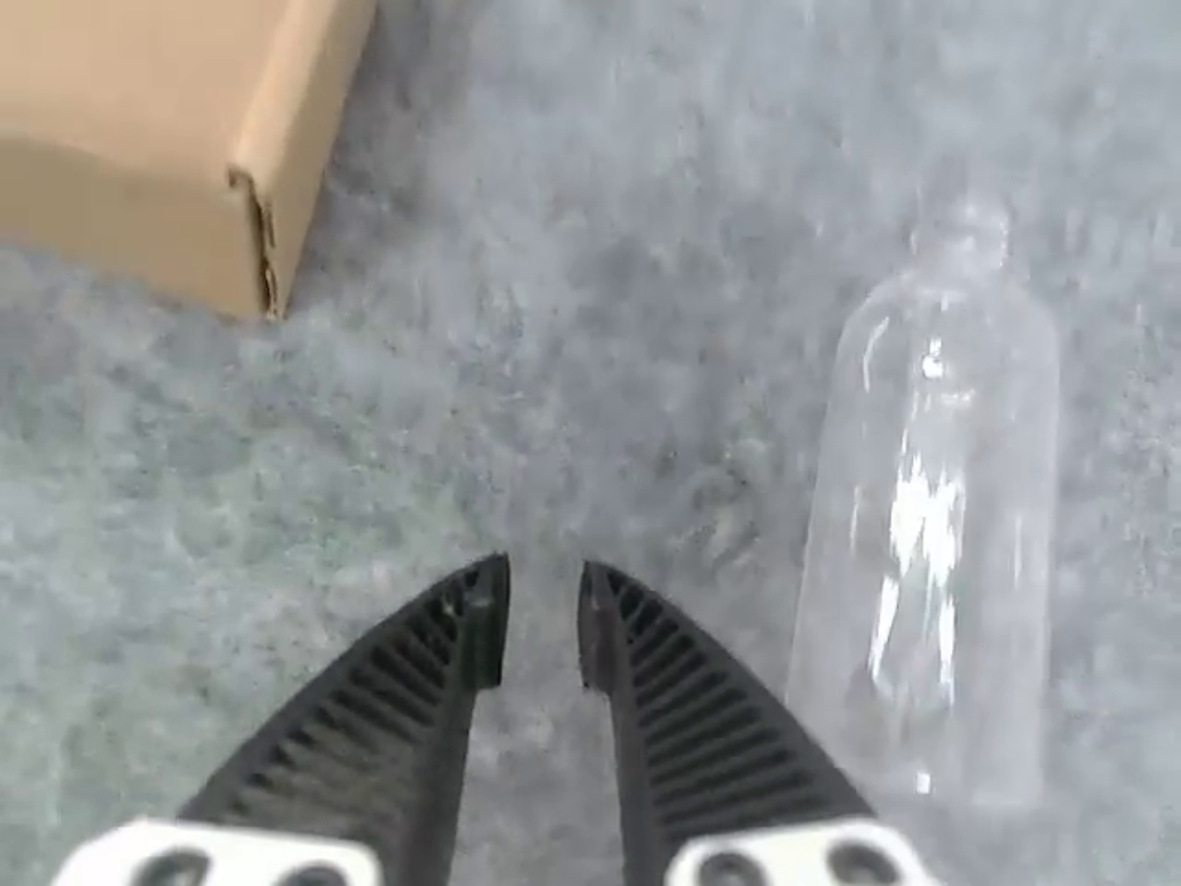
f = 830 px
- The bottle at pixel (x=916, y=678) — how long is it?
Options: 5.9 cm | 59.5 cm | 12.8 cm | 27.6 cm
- 12.8 cm
